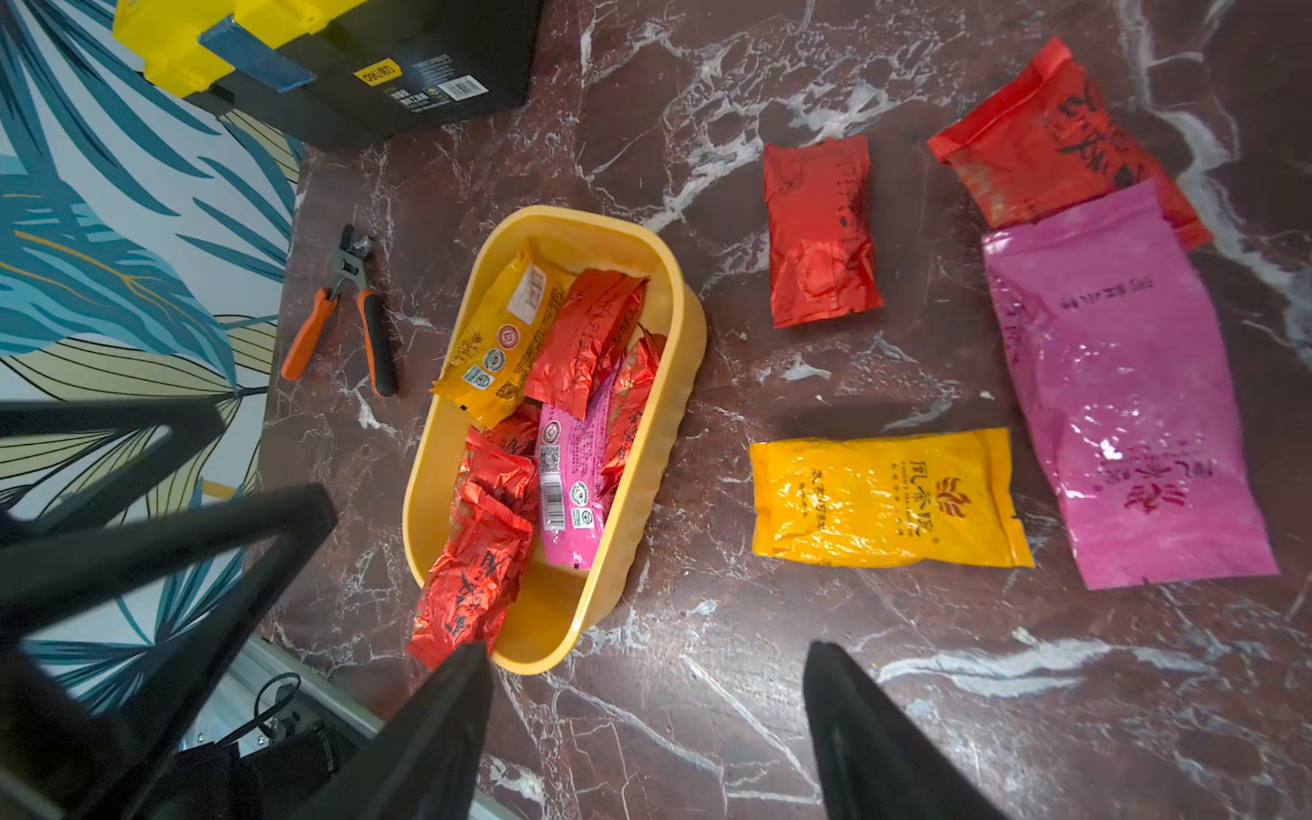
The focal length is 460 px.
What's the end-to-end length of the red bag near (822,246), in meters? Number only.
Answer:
0.092
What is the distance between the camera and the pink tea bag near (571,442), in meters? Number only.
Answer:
0.288
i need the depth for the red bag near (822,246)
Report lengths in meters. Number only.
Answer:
0.234
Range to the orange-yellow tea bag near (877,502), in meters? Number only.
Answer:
0.207
